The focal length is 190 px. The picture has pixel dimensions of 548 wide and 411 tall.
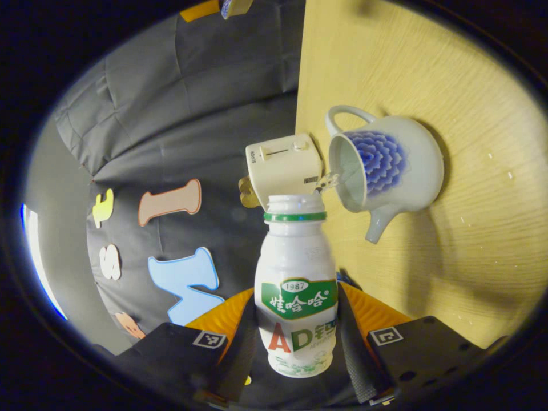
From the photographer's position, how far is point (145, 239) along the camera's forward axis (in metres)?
0.582

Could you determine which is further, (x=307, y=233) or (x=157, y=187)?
(x=157, y=187)

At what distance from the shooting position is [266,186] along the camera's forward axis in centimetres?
38.1

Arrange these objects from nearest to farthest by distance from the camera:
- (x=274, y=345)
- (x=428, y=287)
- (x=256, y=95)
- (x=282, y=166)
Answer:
(x=274, y=345) → (x=428, y=287) → (x=282, y=166) → (x=256, y=95)

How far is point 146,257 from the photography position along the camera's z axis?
565 mm

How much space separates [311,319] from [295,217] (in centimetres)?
7.3

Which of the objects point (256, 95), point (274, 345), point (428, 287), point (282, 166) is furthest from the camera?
point (256, 95)

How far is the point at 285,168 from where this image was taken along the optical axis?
359mm

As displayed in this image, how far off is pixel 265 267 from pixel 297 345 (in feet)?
0.223

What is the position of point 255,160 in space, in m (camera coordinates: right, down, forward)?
(-0.040, -0.106, 0.366)

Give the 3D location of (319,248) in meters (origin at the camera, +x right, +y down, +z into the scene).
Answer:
(0.026, 0.029, 0.101)

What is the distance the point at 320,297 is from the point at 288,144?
0.351 meters

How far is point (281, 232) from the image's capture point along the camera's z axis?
104mm

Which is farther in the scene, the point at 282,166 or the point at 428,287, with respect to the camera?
the point at 282,166

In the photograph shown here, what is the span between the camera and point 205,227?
0.568 m

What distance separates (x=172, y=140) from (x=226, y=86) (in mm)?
345

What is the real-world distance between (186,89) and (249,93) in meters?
0.235

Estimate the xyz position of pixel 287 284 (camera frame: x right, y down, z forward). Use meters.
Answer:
(0.006, 0.050, 0.092)

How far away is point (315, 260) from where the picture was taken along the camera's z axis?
9.8 centimetres

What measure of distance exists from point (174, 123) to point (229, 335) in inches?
31.40

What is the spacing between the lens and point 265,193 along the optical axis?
39.6cm

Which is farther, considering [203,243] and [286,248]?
[203,243]

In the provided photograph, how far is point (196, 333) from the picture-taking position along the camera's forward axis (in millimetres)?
66
